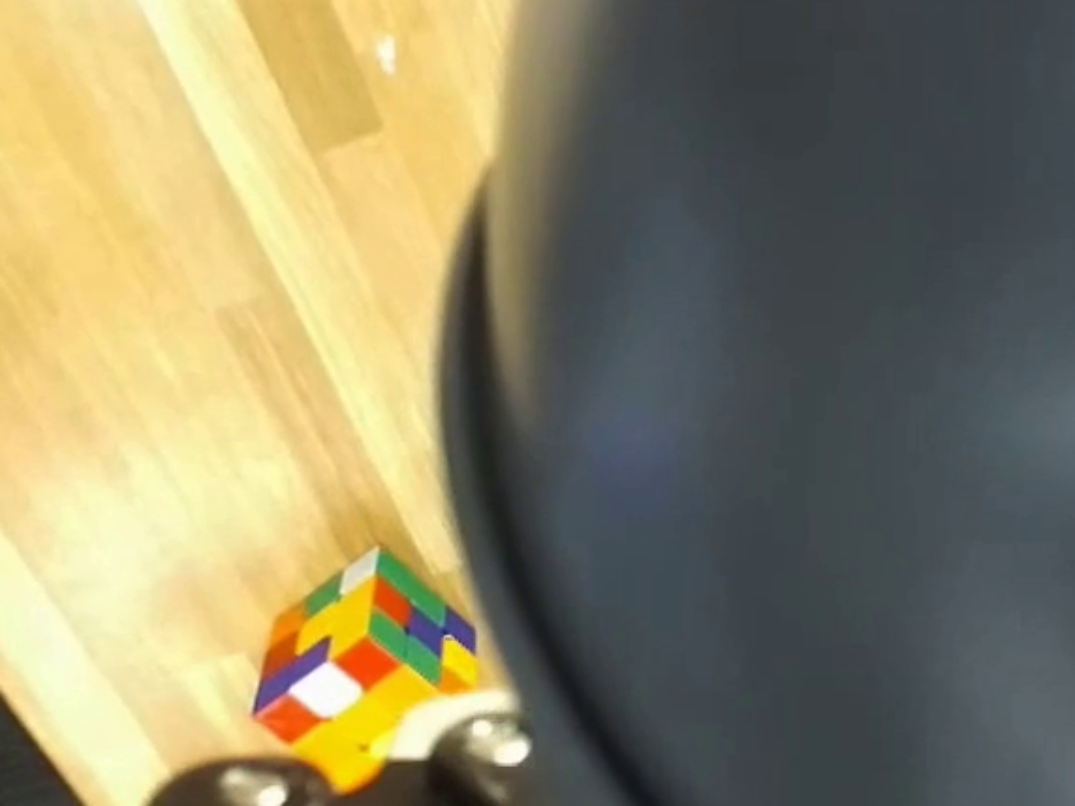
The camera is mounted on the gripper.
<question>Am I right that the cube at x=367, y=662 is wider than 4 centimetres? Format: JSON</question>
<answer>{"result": true}</answer>
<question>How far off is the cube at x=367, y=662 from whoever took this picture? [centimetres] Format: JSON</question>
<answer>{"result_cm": 48.5}</answer>
